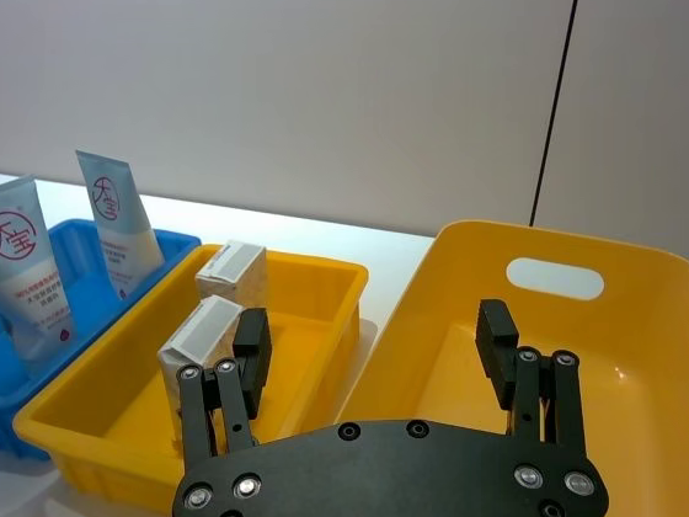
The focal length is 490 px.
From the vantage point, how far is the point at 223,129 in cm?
68.6

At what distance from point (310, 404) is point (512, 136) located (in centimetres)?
39.1

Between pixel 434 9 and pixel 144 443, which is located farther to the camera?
pixel 434 9

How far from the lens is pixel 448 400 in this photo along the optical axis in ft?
1.301

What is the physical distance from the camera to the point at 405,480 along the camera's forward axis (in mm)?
105

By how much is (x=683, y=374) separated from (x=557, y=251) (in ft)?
0.414

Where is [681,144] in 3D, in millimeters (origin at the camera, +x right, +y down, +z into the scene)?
(348, -118, 491)

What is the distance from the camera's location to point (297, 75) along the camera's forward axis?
0.610 m

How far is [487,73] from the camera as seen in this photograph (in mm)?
527

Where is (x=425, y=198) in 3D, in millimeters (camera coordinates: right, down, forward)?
(105, -77, 631)

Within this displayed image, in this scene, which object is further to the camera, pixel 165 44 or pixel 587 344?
pixel 165 44

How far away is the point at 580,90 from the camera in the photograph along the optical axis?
0.502 m

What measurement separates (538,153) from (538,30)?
0.130m

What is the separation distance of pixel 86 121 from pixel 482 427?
714mm

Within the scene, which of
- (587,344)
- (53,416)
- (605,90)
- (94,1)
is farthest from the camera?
(94,1)

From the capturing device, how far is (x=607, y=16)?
18.14 inches

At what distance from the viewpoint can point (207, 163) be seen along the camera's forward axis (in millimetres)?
724

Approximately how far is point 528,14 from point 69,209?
67.5cm

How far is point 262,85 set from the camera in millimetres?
634

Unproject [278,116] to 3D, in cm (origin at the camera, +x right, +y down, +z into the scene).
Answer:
(-8.7, -18.8, 64.7)

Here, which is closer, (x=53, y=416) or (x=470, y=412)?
(x=53, y=416)

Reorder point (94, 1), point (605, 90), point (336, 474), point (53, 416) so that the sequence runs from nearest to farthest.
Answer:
point (336, 474), point (53, 416), point (605, 90), point (94, 1)

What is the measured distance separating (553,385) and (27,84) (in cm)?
86.4
